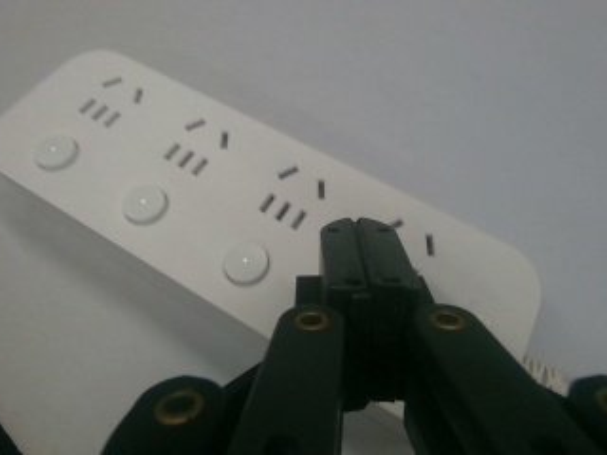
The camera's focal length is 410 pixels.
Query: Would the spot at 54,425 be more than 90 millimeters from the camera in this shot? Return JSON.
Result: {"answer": true}
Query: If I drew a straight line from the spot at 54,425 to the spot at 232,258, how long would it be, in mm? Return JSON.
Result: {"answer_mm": 85}
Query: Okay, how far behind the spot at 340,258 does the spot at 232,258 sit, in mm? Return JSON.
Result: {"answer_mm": 50}
